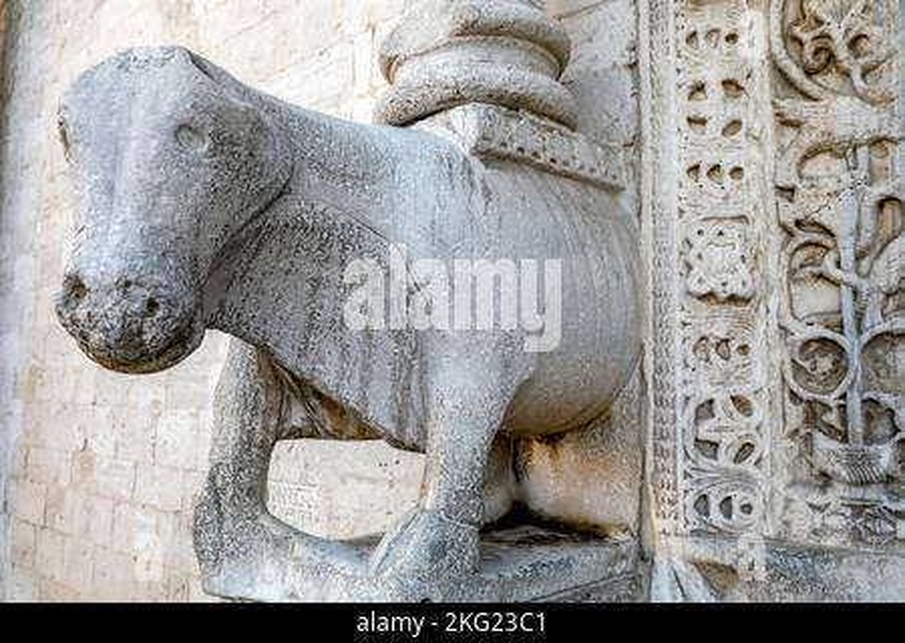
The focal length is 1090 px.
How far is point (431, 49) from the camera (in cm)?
208.9
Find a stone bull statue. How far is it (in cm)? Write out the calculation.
Location: (284, 294)
Opposite edges: (63, 137), (570, 431)
Apparent span = sqrt((570 - 63)^2 + (431 - 137)^2) = 586 px
Actual span ≈ 95.0 cm
Distance from the camera = focal length * actual span / apparent span = 1090 * 95.0 / 586 = 176.7 cm
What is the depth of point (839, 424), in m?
2.055
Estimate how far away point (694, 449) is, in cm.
211.0
